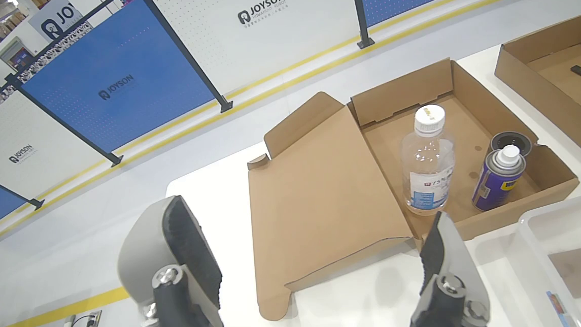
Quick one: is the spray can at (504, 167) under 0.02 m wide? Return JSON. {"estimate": false}
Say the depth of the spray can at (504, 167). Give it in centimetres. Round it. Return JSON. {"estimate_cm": 28}
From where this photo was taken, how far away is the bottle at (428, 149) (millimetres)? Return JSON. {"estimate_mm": 278}
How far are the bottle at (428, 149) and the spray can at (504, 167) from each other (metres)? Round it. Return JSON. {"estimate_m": 0.10}
